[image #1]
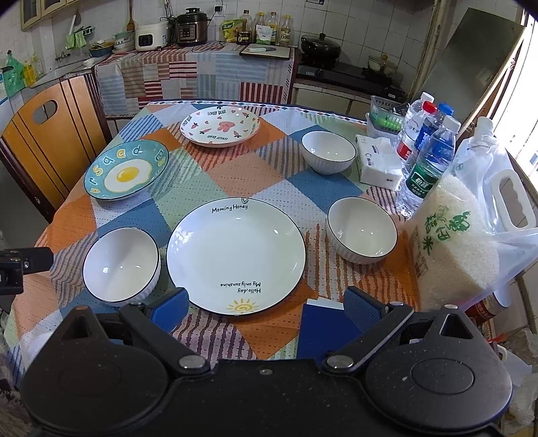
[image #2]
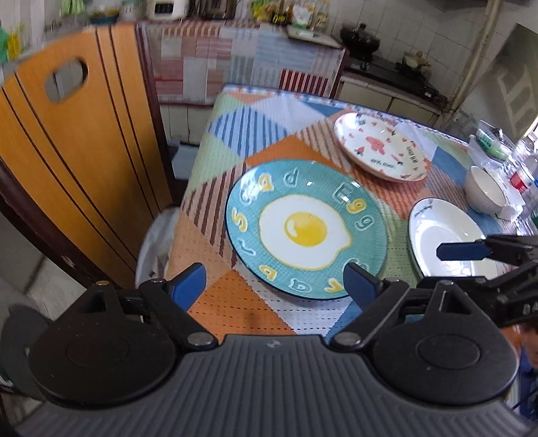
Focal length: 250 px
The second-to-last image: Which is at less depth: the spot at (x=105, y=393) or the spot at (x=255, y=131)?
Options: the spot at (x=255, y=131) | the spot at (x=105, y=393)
the spot at (x=105, y=393)
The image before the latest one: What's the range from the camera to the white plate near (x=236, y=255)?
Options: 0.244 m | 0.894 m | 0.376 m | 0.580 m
0.376 m
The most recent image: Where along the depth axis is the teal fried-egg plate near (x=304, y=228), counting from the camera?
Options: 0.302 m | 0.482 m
0.302 m
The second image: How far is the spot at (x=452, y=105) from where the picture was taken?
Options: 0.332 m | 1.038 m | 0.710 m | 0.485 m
1.038 m
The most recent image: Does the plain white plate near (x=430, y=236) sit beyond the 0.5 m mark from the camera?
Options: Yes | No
No
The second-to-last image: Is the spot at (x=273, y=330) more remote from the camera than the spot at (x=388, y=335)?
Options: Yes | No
Yes
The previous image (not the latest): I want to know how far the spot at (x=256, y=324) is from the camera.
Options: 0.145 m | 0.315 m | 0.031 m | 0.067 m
0.315 m
